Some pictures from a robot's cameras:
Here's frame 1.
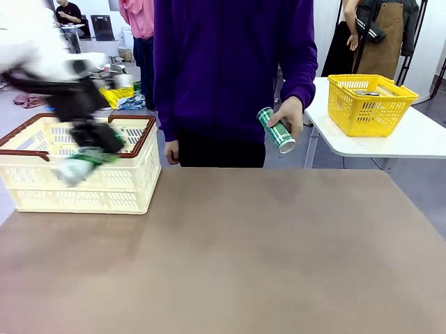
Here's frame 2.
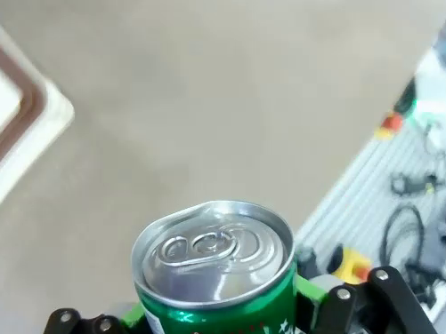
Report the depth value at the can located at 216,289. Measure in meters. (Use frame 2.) 0.094 m
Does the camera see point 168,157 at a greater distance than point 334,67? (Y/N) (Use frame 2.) N
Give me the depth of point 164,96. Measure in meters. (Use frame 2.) 0.378 m
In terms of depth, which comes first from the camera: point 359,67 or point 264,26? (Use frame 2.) point 264,26
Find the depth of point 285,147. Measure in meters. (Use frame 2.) 0.448 m
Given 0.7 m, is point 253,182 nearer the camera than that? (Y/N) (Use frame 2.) Y
